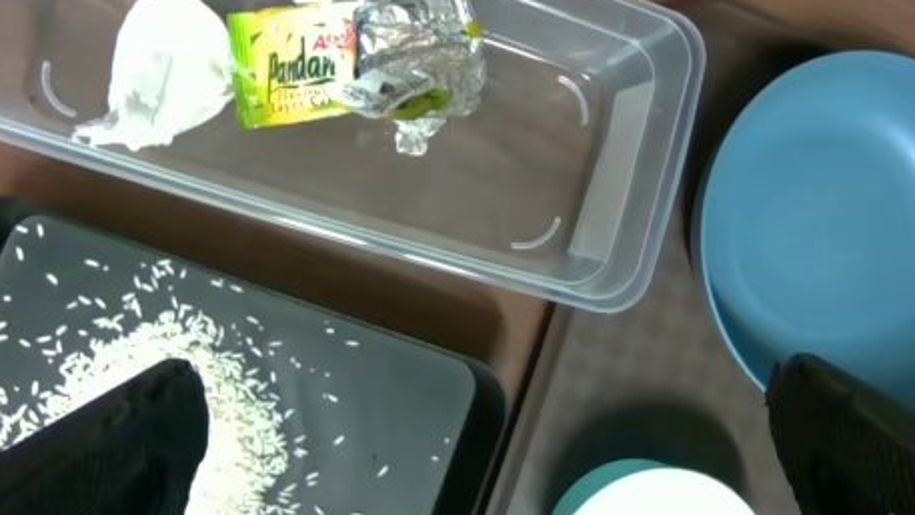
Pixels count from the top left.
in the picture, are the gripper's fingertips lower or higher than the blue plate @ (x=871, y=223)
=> lower
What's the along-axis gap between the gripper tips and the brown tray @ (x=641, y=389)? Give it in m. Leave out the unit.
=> 0.200
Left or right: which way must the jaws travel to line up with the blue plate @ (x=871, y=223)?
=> right
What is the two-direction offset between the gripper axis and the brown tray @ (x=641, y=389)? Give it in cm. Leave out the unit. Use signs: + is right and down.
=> (+8.9, +20.3)
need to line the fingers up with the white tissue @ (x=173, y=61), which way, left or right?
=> left
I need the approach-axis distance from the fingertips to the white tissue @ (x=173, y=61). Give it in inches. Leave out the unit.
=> 8.7
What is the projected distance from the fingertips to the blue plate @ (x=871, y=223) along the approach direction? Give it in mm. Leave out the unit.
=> 264
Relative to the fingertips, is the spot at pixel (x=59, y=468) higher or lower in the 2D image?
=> lower
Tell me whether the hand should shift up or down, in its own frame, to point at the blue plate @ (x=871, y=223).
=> down
